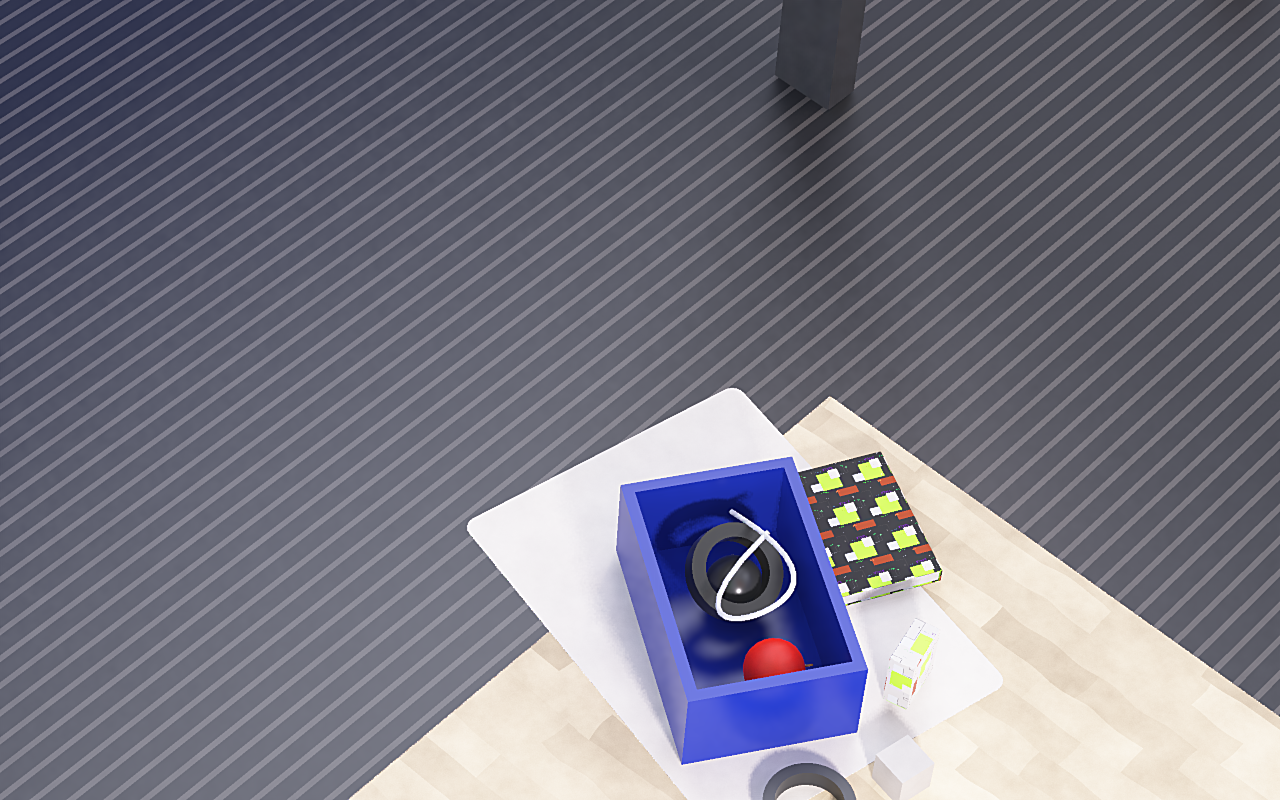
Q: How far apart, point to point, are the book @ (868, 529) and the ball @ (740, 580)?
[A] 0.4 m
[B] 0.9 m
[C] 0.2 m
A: [C] 0.2 m
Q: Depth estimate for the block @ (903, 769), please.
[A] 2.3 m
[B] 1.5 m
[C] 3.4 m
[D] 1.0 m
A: [C] 3.4 m
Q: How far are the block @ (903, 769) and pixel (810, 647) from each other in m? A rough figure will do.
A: 0.2 m
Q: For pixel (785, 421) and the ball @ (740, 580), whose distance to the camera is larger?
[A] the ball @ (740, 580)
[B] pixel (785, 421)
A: [B] pixel (785, 421)
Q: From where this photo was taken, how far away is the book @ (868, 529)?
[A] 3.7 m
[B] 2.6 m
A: [A] 3.7 m
